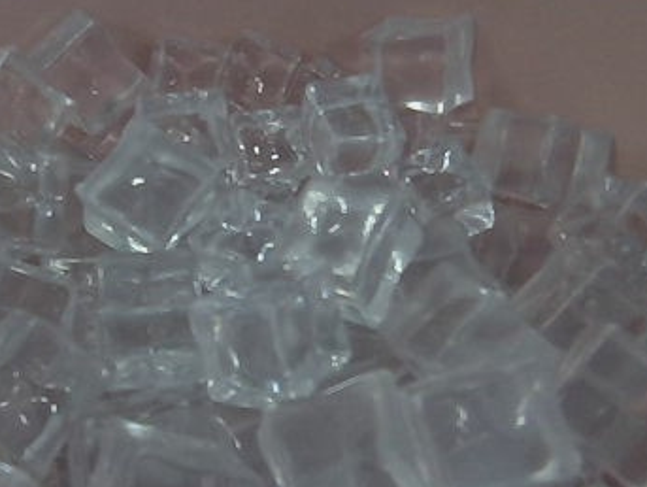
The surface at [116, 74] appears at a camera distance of 0.23 m.
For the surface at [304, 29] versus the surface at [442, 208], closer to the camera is the surface at [442, 208].
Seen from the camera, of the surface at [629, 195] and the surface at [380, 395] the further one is the surface at [629, 195].
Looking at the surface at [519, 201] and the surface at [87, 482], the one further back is the surface at [519, 201].
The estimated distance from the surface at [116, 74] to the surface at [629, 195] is 0.13 m.
